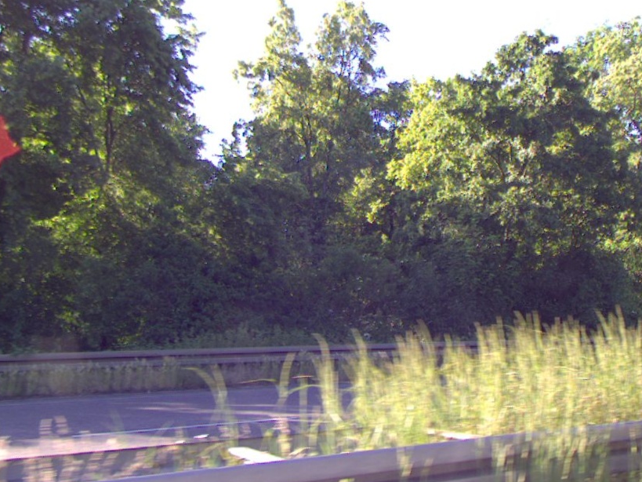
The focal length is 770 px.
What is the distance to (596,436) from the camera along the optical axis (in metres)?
4.40

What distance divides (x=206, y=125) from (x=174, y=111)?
116ft

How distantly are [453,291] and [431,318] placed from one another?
1465 mm

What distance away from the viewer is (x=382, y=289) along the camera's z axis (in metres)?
21.5

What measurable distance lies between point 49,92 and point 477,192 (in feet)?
39.5

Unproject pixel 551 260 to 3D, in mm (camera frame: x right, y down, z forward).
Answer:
(7351, 600, 24724)

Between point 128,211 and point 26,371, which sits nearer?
point 26,371

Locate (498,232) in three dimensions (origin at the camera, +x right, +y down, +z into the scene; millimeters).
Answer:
(5845, -238, 25479)

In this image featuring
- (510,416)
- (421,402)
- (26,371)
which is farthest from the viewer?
(26,371)

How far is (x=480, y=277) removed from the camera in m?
20.9

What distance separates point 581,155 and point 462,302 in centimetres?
736

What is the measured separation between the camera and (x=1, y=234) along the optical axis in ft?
57.3

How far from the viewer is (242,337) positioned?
16.7 meters

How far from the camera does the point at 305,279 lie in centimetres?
2192

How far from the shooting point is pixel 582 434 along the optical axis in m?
4.33

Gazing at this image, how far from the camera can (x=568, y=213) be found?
83.6 feet

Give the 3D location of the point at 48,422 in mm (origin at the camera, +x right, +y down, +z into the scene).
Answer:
(-3494, 2243, 9780)

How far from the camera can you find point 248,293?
20.1 meters

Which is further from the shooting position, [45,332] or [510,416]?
[45,332]

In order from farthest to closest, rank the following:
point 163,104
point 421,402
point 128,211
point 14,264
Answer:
point 128,211 → point 163,104 → point 14,264 → point 421,402

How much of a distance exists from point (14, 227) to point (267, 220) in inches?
267

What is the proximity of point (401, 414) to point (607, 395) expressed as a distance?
165cm

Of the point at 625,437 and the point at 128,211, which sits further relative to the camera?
the point at 128,211
